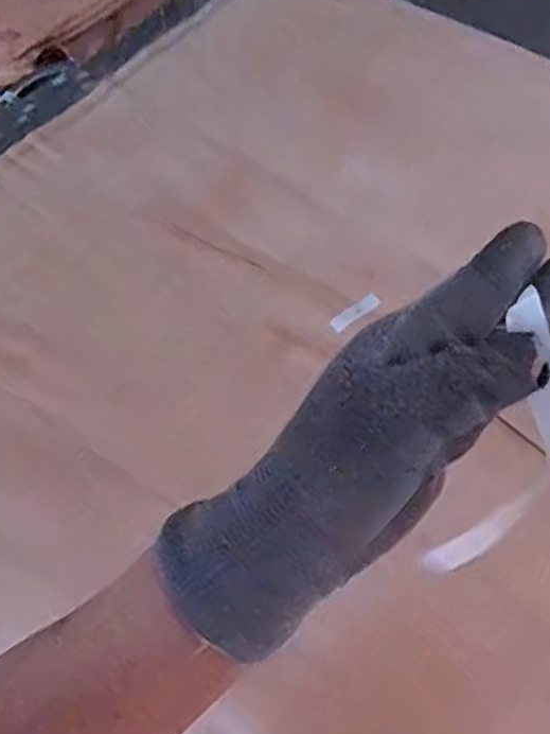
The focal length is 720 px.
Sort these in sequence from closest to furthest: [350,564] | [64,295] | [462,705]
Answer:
[350,564]
[462,705]
[64,295]

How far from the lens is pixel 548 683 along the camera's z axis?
17.80 inches

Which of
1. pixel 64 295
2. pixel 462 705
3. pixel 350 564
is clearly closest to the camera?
pixel 350 564

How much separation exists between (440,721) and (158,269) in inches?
16.78

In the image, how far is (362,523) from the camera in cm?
23.1

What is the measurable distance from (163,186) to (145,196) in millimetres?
20

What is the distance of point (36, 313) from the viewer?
0.656 m

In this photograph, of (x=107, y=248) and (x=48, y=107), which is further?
(x=48, y=107)

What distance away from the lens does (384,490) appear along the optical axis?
0.225m

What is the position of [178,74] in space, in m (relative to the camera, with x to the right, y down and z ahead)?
(-0.102, -0.314, 0.789)

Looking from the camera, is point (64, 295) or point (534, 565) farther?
point (64, 295)

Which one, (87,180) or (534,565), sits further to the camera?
(87,180)

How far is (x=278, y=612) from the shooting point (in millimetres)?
247

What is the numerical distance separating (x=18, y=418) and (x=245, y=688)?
0.974ft

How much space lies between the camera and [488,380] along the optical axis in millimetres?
219

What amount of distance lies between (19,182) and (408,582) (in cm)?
53.0

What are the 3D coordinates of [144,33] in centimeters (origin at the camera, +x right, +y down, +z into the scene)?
(-14.8, -38.4, 84.7)

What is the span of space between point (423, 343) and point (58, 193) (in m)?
0.570

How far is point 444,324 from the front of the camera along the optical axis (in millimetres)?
236

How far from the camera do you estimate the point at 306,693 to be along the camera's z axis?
474mm

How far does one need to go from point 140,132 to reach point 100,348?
0.253 m

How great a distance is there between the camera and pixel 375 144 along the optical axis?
0.718 meters

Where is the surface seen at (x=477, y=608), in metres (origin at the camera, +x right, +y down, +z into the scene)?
(0.136, 0.161, 0.473)
